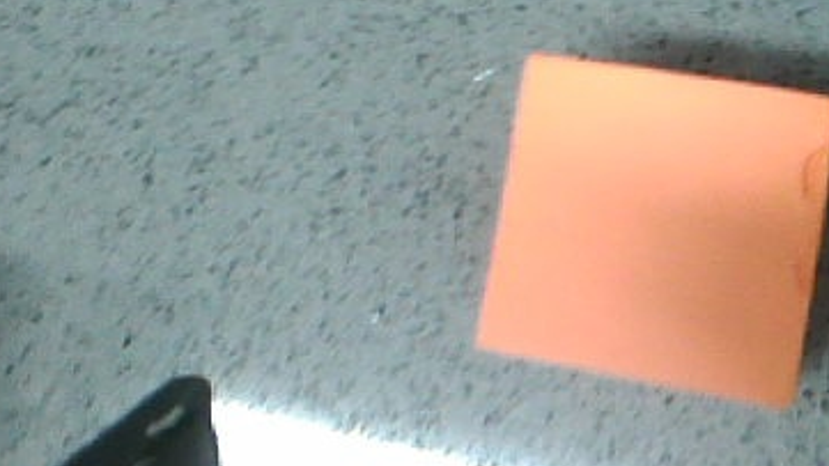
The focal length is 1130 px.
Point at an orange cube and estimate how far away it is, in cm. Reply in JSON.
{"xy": [664, 193], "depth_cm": 21.4}
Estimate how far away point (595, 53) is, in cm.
28.0
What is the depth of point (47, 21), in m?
0.304
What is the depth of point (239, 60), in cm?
29.5
